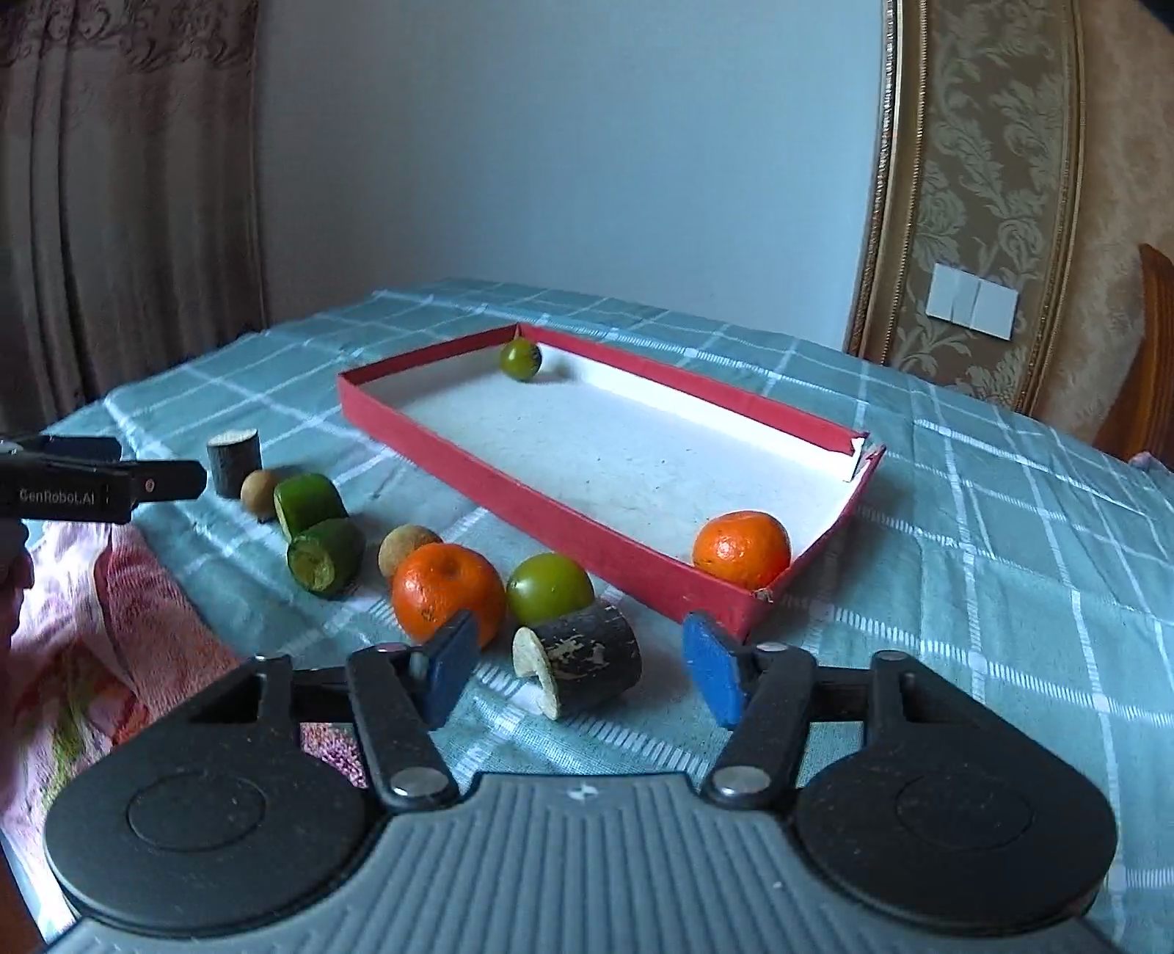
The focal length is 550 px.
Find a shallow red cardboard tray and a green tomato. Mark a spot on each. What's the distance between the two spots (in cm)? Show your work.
Shallow red cardboard tray: at (662, 581), depth ≈ 22.3 cm
Green tomato: at (548, 584), depth ≈ 20.8 cm
Gap across the image ≈ 4.6 cm
Depth gap = 22.3 − 20.8 = 1.5 cm
Distance = √(gap across the image² + depth gap²) = √(4.6² + 1.5²) = 4.8 cm
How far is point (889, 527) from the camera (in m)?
0.30
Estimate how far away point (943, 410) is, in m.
0.49
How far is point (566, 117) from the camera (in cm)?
79.6
